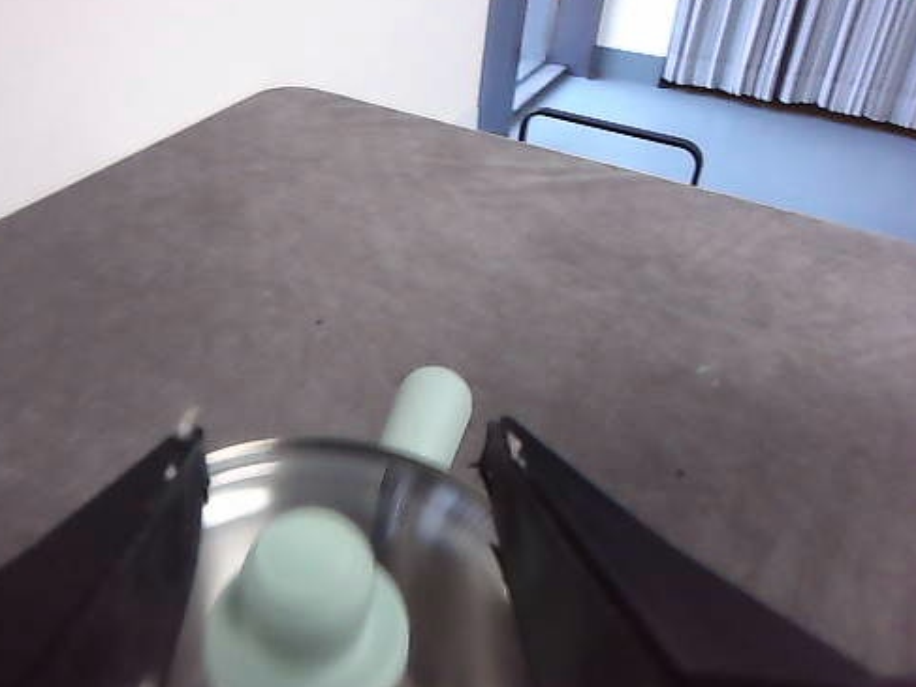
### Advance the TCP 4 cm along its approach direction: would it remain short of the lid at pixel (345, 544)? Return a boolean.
True

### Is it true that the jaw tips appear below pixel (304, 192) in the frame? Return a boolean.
True

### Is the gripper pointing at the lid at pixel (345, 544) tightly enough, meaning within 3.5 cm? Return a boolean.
False

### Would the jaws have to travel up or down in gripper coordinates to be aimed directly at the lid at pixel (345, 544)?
Down

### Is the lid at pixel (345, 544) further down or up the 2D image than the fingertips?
Down

